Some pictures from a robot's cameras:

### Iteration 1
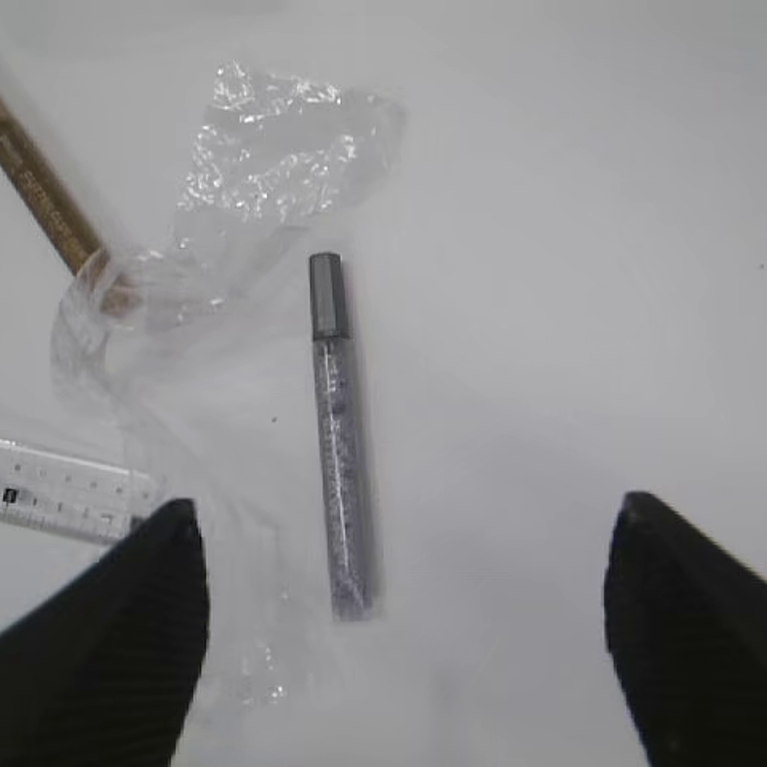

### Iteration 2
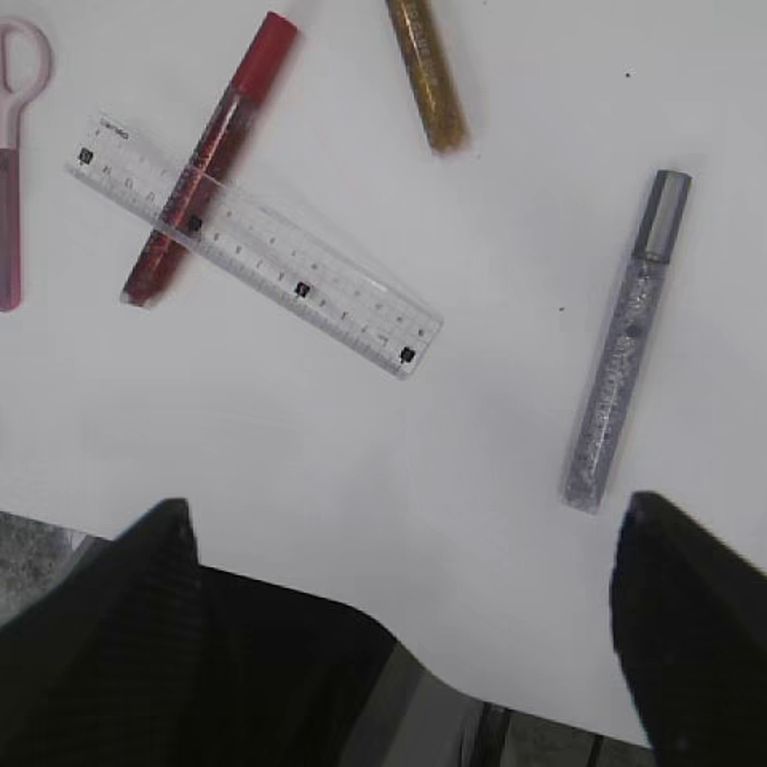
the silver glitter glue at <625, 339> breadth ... 1.5 centimeters
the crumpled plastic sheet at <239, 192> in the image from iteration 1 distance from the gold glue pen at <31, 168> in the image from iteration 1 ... 8.3 centimeters
